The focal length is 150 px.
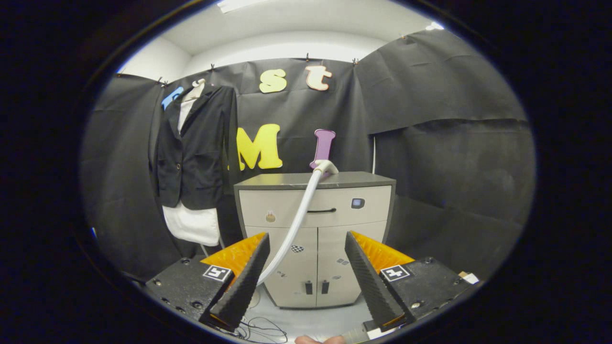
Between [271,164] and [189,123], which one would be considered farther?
[271,164]

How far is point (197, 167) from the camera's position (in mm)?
470

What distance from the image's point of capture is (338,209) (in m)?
0.462

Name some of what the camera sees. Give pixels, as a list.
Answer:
- white shirt [186, 111]

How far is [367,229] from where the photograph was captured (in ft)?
1.553

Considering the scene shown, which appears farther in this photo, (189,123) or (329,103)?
(329,103)

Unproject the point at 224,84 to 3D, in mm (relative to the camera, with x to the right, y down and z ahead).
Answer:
(-670, -800, 862)

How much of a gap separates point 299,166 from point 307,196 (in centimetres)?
57.8

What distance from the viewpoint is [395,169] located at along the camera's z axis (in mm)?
792

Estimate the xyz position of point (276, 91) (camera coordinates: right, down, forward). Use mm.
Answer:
(-234, -656, 901)

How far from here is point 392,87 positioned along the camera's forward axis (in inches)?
25.37

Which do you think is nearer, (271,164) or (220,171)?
(220,171)

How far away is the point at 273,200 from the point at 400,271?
41.9cm

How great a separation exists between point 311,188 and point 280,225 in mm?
173

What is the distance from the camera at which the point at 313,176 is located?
1.480ft

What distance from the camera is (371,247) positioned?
109mm

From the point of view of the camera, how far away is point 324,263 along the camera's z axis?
0.473 m

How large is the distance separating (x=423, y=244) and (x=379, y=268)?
2.624 ft
